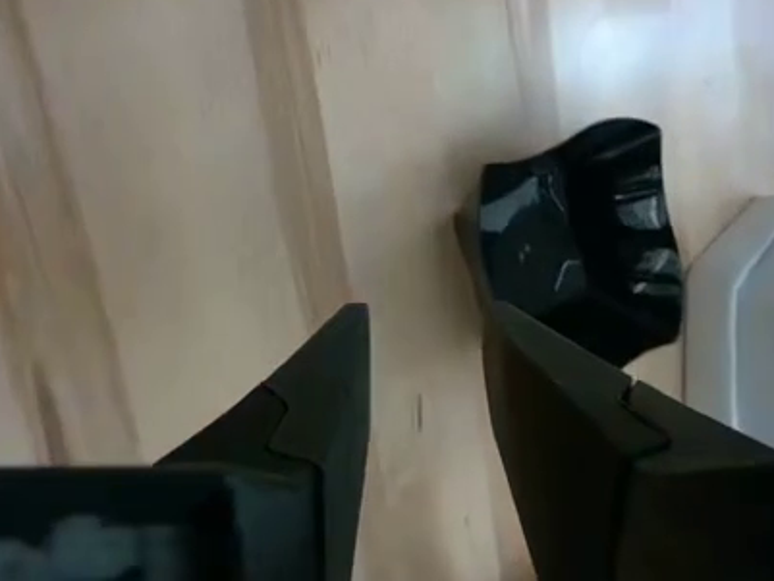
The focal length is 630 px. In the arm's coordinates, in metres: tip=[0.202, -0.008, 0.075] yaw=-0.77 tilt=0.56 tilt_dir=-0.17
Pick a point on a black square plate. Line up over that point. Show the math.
Black square plate: pixel (587, 253)
Going straight down, the gripper lands at: (276, 276)
Offset right in the image: about 0.124 m
Offset up in the image: about 0.002 m
Image right, in the arm's axes = (cos(yaw), sin(yaw)) = (cos(-0.77), sin(-0.77)) = (0.718, -0.696)
Image up, in the arm's axes = (-sin(yaw), cos(yaw)) = (0.696, 0.718)
Move = offset right * image right + offset up * image up = 0.124 * (0.718, -0.696) + 0.002 * (0.696, 0.718) = (0.090, -0.085) m
Target = tip + move = (0.202, -0.008) + (0.090, -0.085) = (0.292, -0.093) m
Distance to move = sqrt(0.090^2 + (-0.085)^2) = 0.124 m
Lined up to begin with (within 0.02 m)? 0.124 >= 0.02, so no
